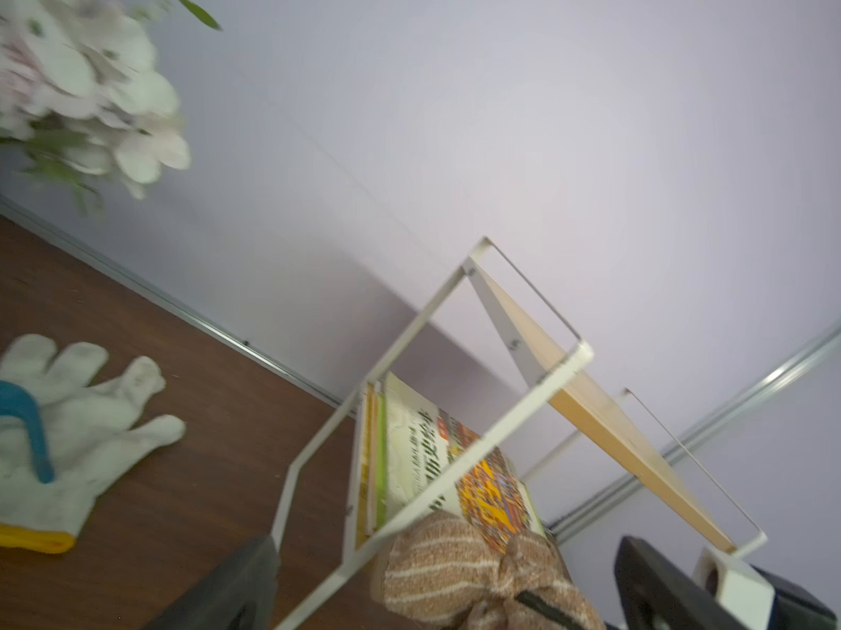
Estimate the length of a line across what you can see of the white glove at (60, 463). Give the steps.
Actual size ~ 19.4 cm
Edges: (39, 550), (90, 343)
Apparent size = sqrt((90 - 39)**2 + (550 - 343)**2) = 213 px
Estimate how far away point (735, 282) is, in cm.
65.6
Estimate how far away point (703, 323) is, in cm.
68.9
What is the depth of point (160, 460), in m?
0.348
